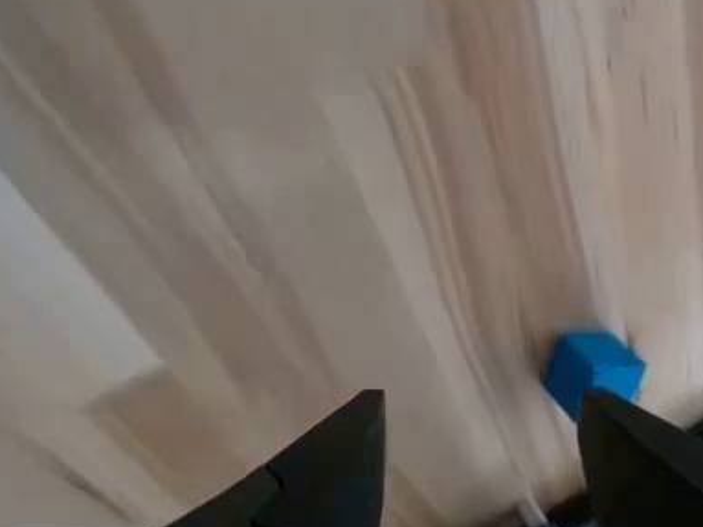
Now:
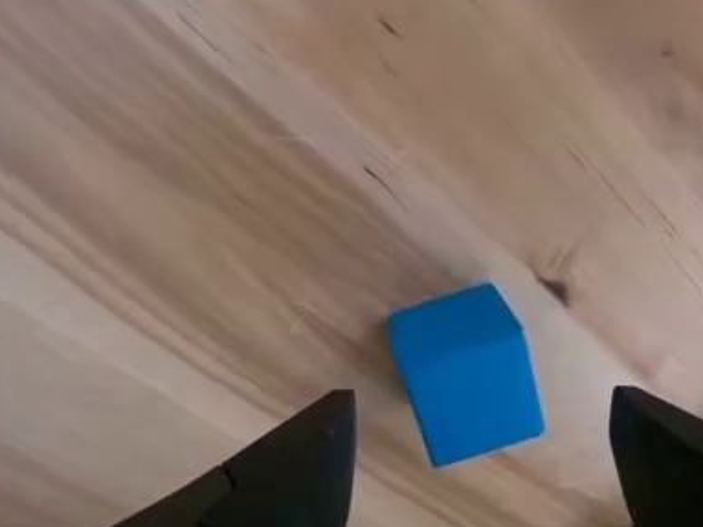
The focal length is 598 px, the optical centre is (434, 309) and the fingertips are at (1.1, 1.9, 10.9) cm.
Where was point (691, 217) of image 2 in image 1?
[696, 330]
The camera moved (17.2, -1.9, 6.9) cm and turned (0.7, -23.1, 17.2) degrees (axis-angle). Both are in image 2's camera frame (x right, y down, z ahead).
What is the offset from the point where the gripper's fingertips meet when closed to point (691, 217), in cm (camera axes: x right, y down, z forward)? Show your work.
Match in image 1: (696, 330)
Lens distortion: small
Without the rotation = (696, 330) rotated by (-0.7, 23.1, -17.2) degrees = (1058, 196)
Disparity in x = 1058 - 691 = 367 px
Pixels from centre = 1058 - 434 = 624 px
Depth = (focal length * move right - pixels from centre * move ahead) / disparity = (598 * 17.2 - 624 * 6.9) / 367 = (10285.6 - 4305.6) / 367 = 5980 / 367 = 16.3 cm
Right of the camera = (x - centre x) * depth / focal length = (691 - 434) * 16.3 / 598 = 7.0 cm
Down from the camera = (y - centre y) * depth / focal length = (217 - 309) * 16.3 / 598 = -2.5 cm
Offset = (right, down, depth) - fingertips = (7.0, -2.5, 16.3) - (1.1, 1.9, 10.9) = (5.9, -4.4, 5.4) cm
If I closed now, would that point be between the fingertips? no
